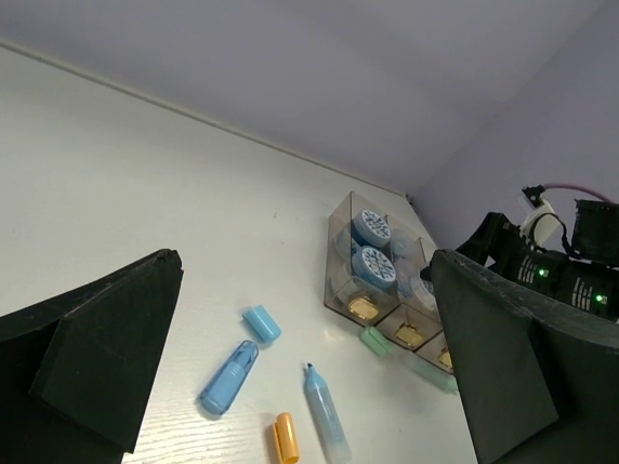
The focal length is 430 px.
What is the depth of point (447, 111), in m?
0.913
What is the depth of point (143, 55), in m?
0.640
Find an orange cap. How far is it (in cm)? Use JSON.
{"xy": [286, 436], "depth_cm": 36.8}
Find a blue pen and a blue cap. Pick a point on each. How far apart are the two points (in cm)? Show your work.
Blue pen: pixel (321, 405), depth ~ 42.6 cm
Blue cap: pixel (257, 317), depth ~ 45.1 cm
Difference in the image plane ~ 10.8 cm
Depth difference = 45.1 - 42.6 = 2.5 cm
Straight-line distance = sqrt(difference in the image plane**2 + depth difference**2) = sqrt(10.8**2 + 2.5**2) = 11.1 cm
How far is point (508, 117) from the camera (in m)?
0.927
